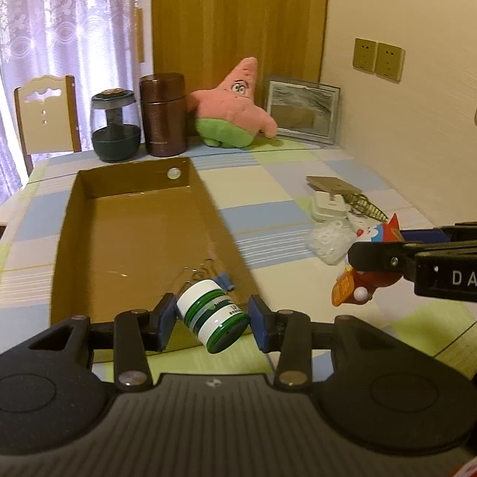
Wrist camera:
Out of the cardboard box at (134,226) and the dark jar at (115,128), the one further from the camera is the dark jar.
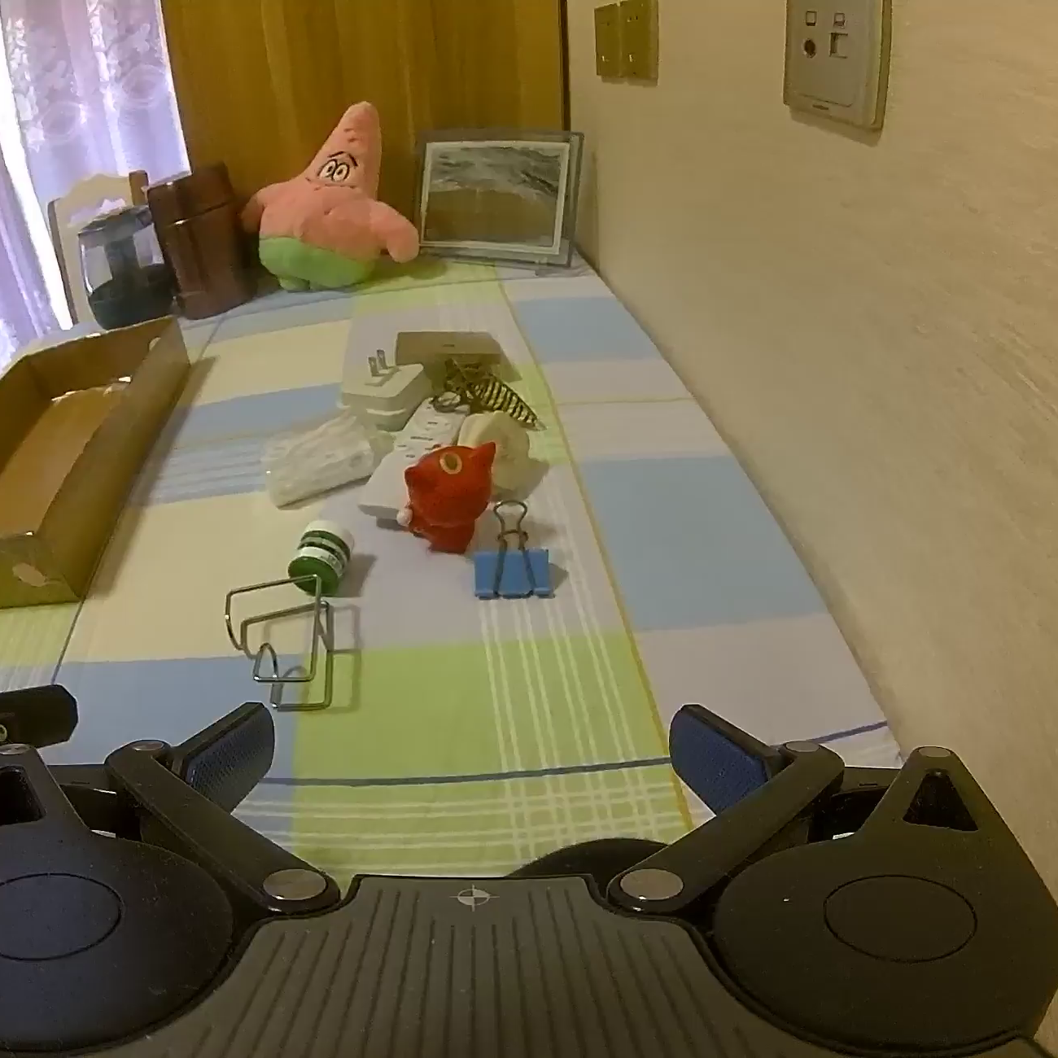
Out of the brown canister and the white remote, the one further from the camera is the brown canister.
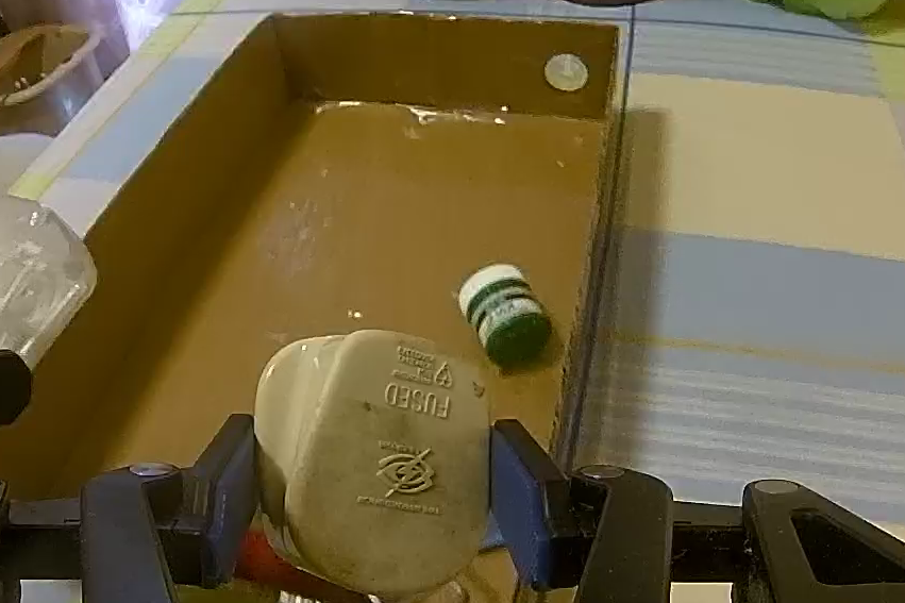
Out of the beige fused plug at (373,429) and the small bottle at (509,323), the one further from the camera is the small bottle.
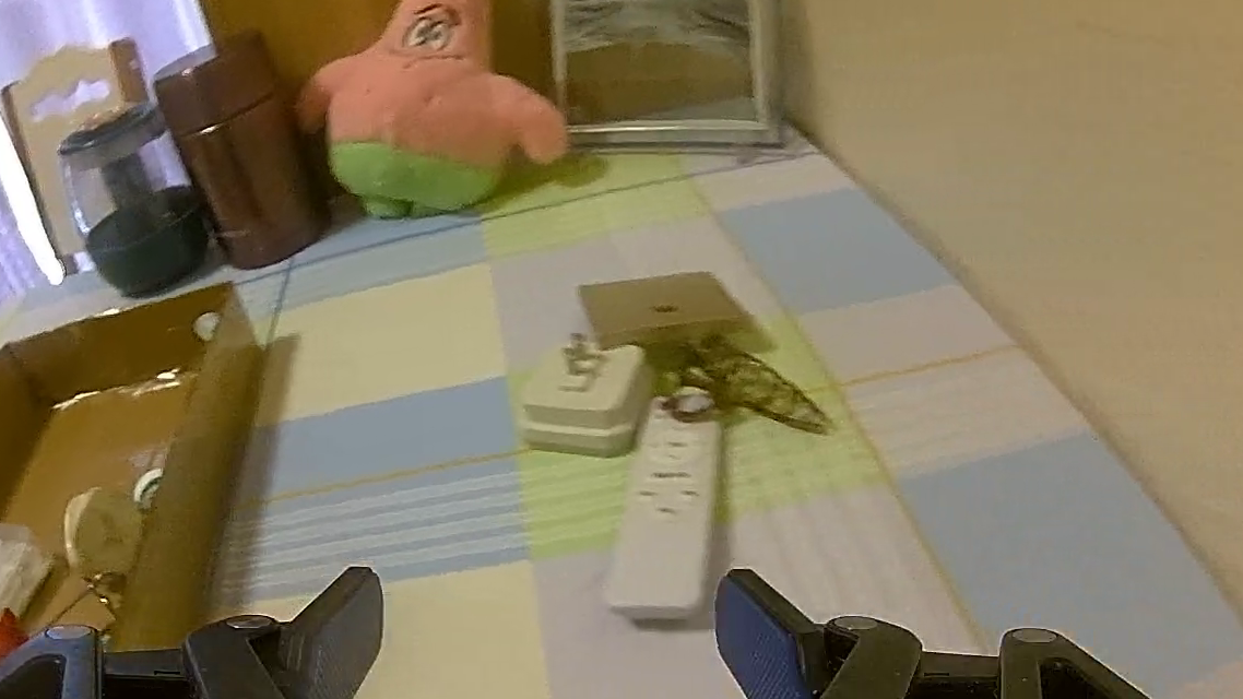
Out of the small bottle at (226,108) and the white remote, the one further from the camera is the small bottle.
